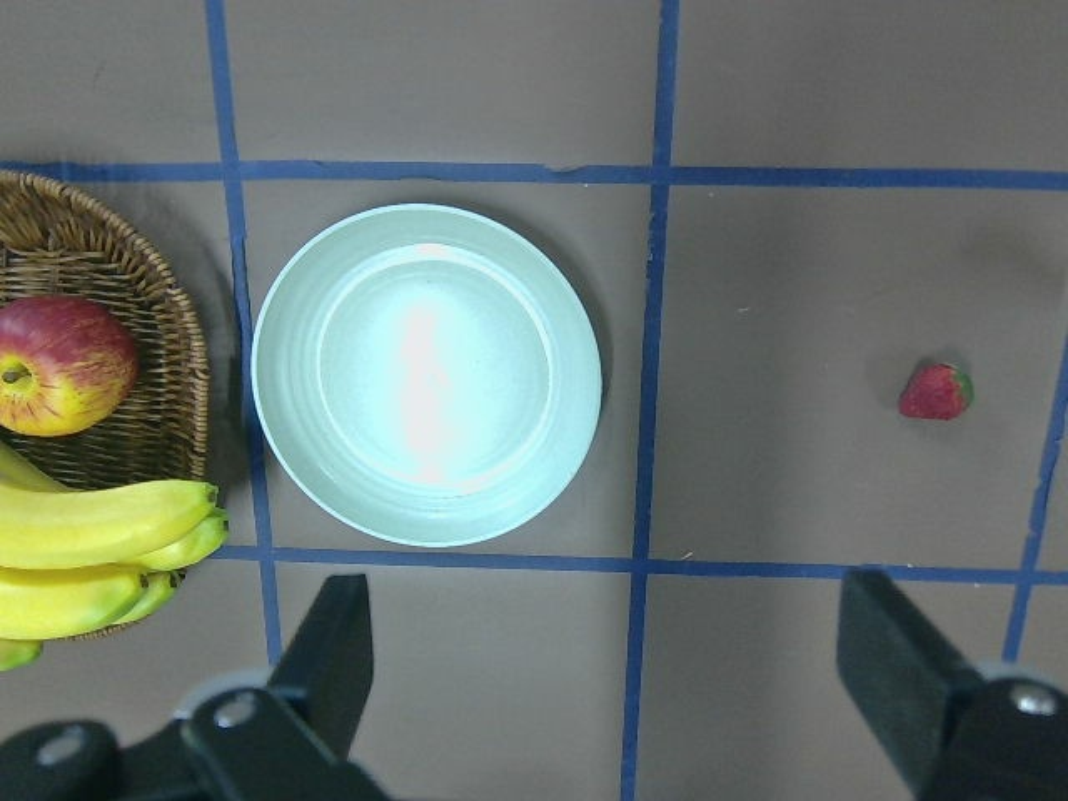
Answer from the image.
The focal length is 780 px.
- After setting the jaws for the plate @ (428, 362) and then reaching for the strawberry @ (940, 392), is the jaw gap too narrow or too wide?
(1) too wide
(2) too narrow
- (1) too wide
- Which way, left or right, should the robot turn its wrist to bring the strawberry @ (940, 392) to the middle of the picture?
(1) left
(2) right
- (2) right
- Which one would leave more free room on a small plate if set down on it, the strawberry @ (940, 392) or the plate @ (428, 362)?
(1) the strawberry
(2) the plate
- (1) the strawberry
